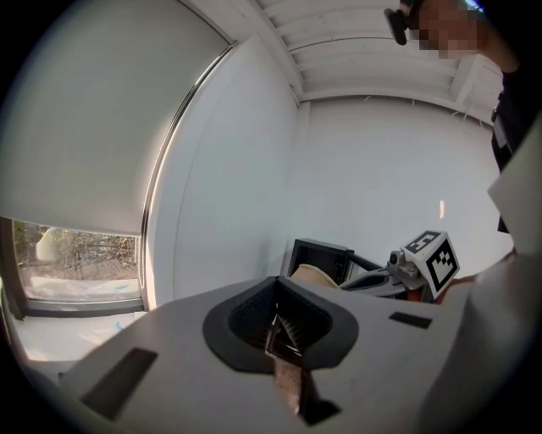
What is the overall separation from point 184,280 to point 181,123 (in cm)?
77.0

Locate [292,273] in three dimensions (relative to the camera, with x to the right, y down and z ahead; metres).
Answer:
(0.129, 0.393, 0.823)

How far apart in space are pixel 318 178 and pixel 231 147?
84.6 centimetres

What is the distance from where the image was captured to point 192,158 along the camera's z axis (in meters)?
0.501

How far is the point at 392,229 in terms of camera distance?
82.9cm

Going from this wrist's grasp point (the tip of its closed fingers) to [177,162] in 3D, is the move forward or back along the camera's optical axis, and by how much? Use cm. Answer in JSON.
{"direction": "forward", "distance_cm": 33.7}

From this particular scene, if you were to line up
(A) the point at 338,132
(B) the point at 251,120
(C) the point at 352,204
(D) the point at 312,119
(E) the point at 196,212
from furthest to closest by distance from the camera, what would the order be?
(D) the point at 312,119 → (A) the point at 338,132 → (C) the point at 352,204 → (B) the point at 251,120 → (E) the point at 196,212

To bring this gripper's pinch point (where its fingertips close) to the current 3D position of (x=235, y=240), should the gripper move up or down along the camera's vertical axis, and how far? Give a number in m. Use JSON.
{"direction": "down", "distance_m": 0.108}

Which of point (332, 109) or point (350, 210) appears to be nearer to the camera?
point (350, 210)

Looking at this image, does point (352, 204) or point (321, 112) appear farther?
point (321, 112)

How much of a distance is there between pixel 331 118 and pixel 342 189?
0.887m

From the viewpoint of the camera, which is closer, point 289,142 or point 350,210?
point 350,210

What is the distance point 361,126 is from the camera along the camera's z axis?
1.019 m

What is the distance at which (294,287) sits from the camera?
8.8 centimetres

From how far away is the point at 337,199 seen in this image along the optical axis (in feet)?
3.543

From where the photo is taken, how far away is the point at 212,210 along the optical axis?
0.645 meters

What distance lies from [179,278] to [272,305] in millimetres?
661

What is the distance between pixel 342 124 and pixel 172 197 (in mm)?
1635

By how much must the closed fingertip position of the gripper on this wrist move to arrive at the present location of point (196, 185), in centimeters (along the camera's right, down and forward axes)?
(-37.8, -20.0, 43.6)

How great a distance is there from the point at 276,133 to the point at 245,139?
43.1cm

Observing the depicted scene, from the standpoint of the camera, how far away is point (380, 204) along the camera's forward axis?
2.943 feet

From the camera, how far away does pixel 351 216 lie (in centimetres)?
101.1

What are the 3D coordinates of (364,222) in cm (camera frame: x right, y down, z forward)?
(77.0, 5.6, 95.0)

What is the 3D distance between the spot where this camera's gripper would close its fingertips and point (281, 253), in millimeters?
1124

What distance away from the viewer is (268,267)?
1.232 m

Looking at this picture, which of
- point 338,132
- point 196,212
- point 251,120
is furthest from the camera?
point 338,132

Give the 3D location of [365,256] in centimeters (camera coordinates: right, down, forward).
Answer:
(76.9, 34.0, 91.2)
